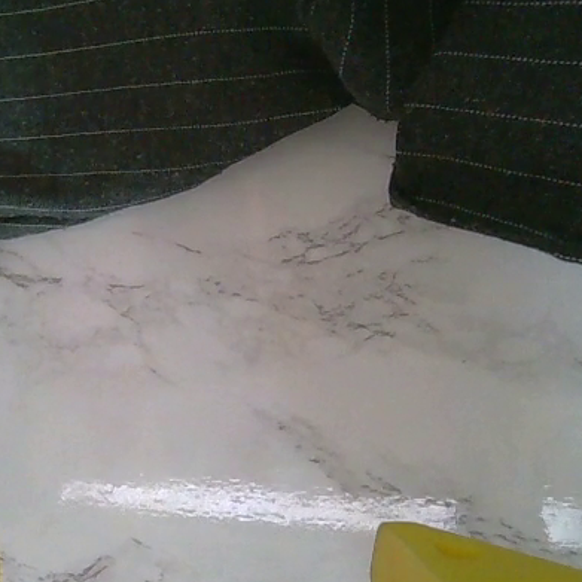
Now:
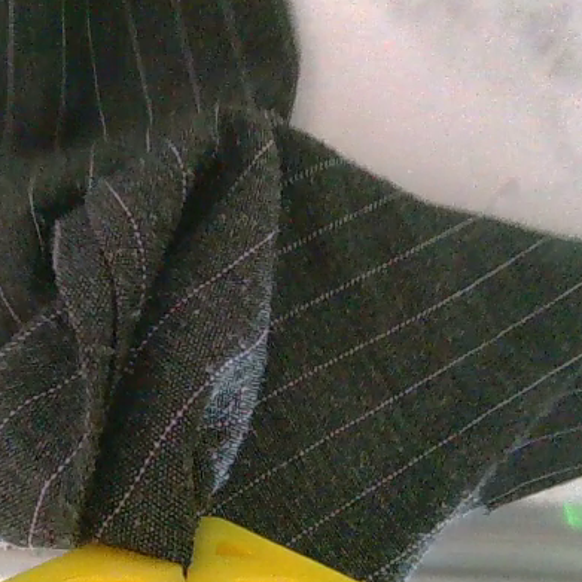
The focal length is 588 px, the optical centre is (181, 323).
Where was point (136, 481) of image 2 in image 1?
out of view
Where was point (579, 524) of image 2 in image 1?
out of view
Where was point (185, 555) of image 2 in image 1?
on the gripper
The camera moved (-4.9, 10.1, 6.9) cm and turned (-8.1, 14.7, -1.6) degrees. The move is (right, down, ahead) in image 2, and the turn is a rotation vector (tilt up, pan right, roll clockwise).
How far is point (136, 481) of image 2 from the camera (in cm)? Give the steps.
Match in image 1: out of view, so can't triangulate
Depth: about 8.5 cm
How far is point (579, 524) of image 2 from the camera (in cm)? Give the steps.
Match in image 1: out of view, so can't triangulate
Depth: about 17.3 cm
